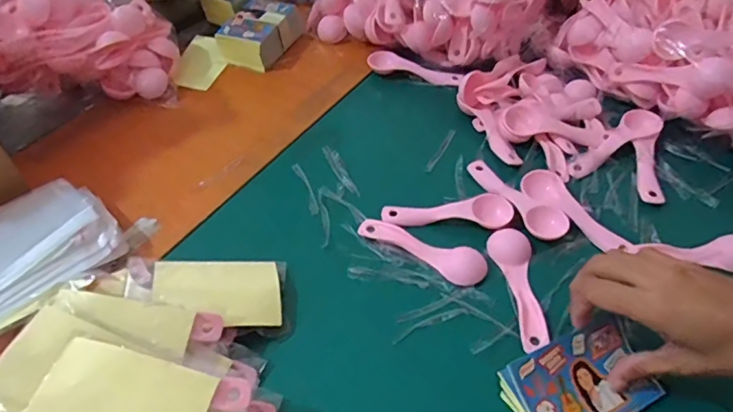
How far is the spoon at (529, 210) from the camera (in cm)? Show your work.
Edges: (466, 168), (566, 233)
True size across the line of sight ≈ 10.9 cm
Size in the image = sqrt((566 - 466)^2 + (233 - 168)^2) = 119 px
Focal length ≈ 520 px
Distance from the camera = focal length * true size / size in the image = 520 * 10.9 / 119 = 47.6 cm
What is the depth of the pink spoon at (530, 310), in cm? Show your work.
Edges: (500, 229), (544, 346)
True size across the line of sight ≈ 9.9 cm
Size in the image = sqrt((544 - 500)^2 + (346 - 229)^2) = 125 px
Distance from the camera = focal length * true size / size in the image = 520 * 9.9 / 125 = 41.2 cm
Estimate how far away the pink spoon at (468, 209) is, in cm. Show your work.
Edges: (382, 208), (514, 213)
True size across the line of sight ≈ 11.9 cm
Size in the image = sqrt((514 - 382)^2 + (213 - 208)^2) = 132 px
Distance from the camera = focal length * true size / size in the image = 520 * 11.9 / 132 = 46.9 cm
